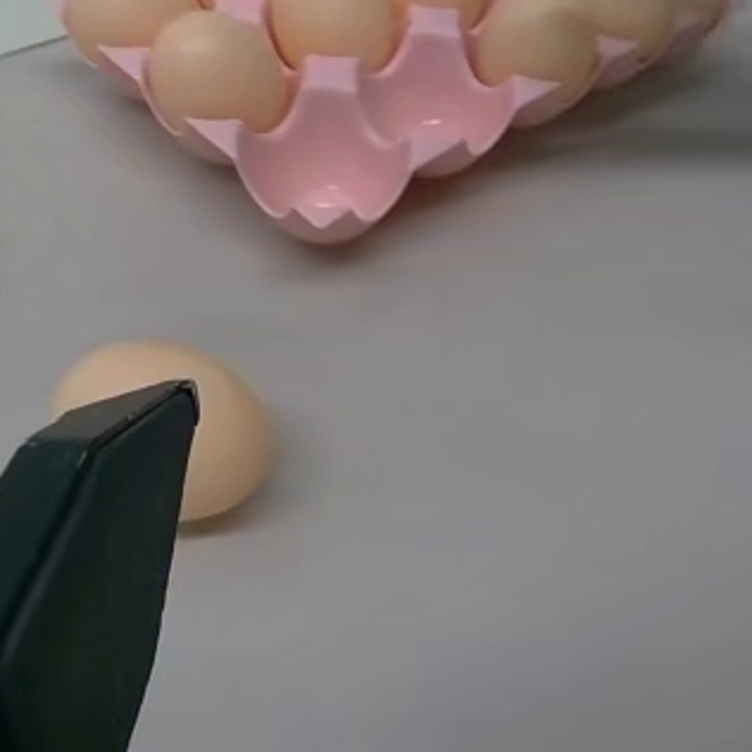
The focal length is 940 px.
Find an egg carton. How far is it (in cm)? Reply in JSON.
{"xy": [360, 134], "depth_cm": 28.5}
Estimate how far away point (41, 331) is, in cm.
24.6
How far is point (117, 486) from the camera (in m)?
0.08
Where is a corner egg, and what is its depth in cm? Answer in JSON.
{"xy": [329, 3], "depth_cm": 28.8}
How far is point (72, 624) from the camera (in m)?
0.07
